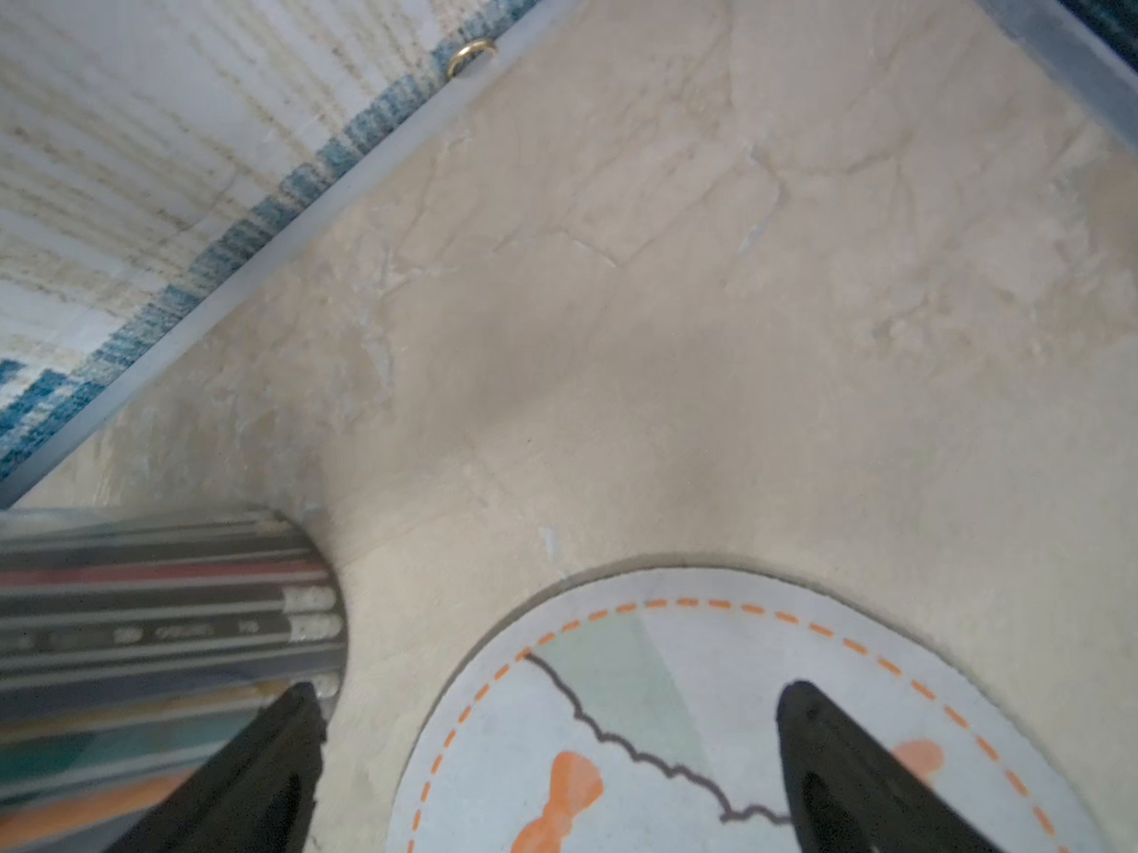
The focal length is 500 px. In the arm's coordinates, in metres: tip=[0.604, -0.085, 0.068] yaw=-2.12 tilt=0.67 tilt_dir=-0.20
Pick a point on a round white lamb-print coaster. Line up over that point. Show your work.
Round white lamb-print coaster: at (595, 760)
Going straight down, the gripper lands at: (596, 657)
Gap right in the image ≈ 0.000 m
Gap up in the image ≈ -0.026 m
Image right, in the arm's axes = (cos(yaw), sin(yaw)) = (cos(-2.12), sin(-2.12)) = (-0.522, -0.853)
Image up, in the arm's axes = (-sin(yaw), cos(yaw)) = (0.853, -0.522)
Move = gap right × image right + gap up × image up = 0.000 × (-0.522, -0.853) + (-0.026) × (0.853, -0.522) = (-0.022, 0.014) m
New position = tip + move = (0.604, -0.085) + (-0.022, 0.014) = (0.582, -0.071) m
Length of the move = √((-0.022)² + 0.014²) = 0.026 m
Lined up to begin with (within 0.02 m)? 0.026 ≥ 0.02, so no
